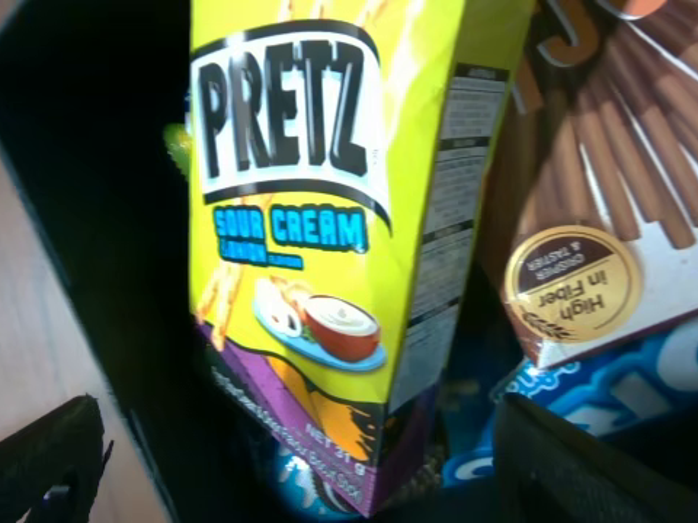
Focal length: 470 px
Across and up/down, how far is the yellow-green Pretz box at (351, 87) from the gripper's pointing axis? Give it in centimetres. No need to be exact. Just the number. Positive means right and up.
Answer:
[+1, +6]
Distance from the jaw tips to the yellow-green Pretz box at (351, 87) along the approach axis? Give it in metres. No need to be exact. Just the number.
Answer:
0.02
